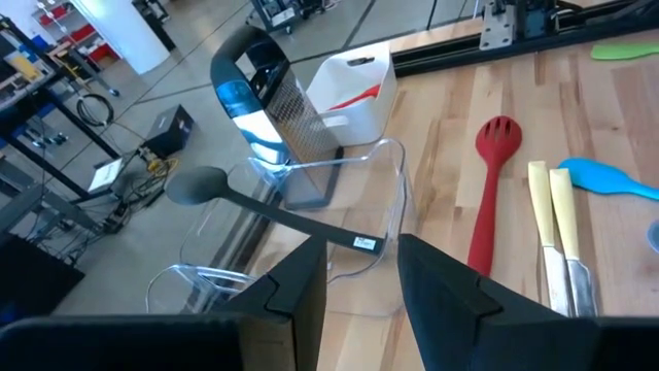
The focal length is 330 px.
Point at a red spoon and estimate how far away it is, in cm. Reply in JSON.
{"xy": [499, 134], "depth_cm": 43.4}
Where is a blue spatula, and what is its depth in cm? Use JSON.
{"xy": [595, 176], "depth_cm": 34.5}
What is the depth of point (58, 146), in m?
4.49
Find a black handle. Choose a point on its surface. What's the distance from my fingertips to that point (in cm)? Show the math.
Where the fingertips would meet: pixel (363, 246), depth ≈ 11.0 cm
Black handle: pixel (357, 241), depth ≈ 39.1 cm
Ahead = object depth − fingertip depth = 39.1 − 11.0 = 28.1 cm
Right of the fingertips ≈ 2.0 cm
Down from the fingertips ≈ 4.3 cm
Straight-line distance = √(ahead² + right² + down²) = √(28.1² + 2.0² + 4.3²) = 28.5 cm
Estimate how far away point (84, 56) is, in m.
4.93
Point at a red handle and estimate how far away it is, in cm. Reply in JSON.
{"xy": [481, 248], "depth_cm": 34.2}
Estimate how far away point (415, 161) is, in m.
0.48
